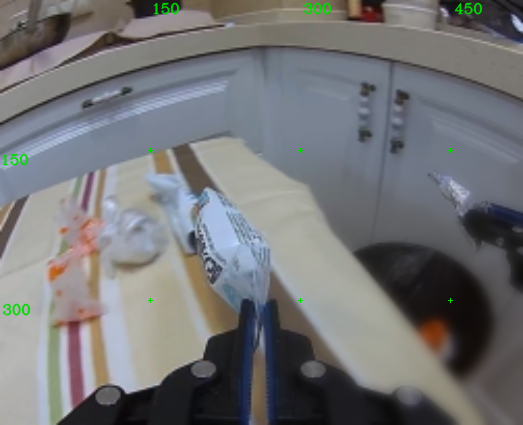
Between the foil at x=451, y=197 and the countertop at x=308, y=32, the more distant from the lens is the countertop.
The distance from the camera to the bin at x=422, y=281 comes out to 19 in.
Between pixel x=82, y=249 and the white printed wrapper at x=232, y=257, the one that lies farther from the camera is pixel x=82, y=249.
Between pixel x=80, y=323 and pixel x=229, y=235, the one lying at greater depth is pixel x=80, y=323.
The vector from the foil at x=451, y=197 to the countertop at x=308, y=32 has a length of 20 in.
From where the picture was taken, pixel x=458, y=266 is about 17 in away.
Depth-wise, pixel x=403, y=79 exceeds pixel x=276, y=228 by 7 in.
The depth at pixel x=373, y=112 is 21 in.
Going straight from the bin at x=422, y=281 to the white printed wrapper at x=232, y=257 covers 18 in.
